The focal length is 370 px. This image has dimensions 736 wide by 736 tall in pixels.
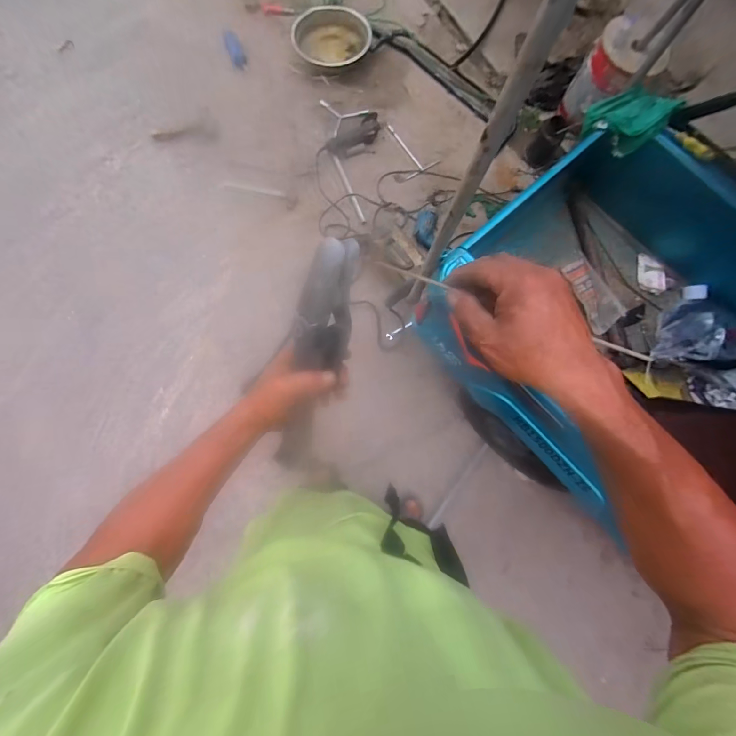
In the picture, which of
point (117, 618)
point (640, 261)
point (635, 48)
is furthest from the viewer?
point (635, 48)

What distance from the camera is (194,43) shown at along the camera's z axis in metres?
1.870

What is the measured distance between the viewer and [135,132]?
1.745 meters

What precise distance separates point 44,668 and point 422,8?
276.9 cm

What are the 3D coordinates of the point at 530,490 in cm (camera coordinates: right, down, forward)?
(62.3, 46.8, 141.8)

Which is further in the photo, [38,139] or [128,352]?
[38,139]

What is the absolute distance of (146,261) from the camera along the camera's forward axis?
5.355ft

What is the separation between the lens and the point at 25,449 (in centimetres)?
145.8

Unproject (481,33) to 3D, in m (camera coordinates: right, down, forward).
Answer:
(0.617, -1.824, 2.018)

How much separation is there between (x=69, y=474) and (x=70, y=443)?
0.403ft

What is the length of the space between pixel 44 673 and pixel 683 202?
1.619 meters

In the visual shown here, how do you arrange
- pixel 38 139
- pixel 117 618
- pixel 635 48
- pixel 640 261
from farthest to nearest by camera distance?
pixel 38 139 → pixel 635 48 → pixel 640 261 → pixel 117 618

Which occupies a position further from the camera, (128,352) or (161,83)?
(161,83)

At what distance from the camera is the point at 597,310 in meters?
1.168

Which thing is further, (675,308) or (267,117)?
(267,117)

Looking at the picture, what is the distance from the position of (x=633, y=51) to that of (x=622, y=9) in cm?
60.2

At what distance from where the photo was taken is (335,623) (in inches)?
9.81

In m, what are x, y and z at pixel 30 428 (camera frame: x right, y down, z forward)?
(-1.337, 0.238, 1.467)

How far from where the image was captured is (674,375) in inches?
46.18

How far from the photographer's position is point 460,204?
0.673 metres

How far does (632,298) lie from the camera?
3.986ft

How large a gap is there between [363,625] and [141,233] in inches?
74.45

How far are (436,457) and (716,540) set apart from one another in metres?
1.276
